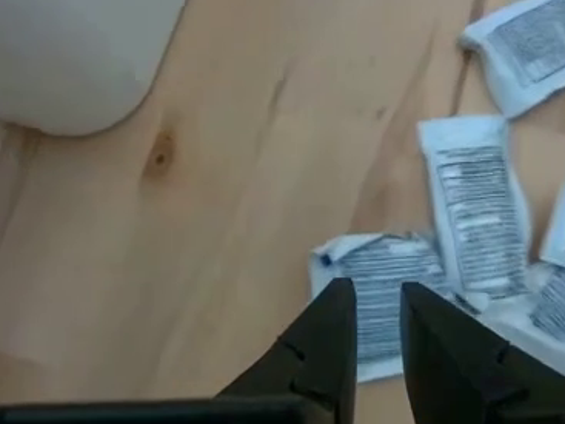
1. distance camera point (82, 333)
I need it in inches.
5.9in
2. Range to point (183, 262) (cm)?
15.1cm
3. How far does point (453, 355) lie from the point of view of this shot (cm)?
6.9cm
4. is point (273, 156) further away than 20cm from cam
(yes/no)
No
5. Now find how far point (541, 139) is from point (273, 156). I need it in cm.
8.4cm
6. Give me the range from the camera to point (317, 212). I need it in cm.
15.0cm
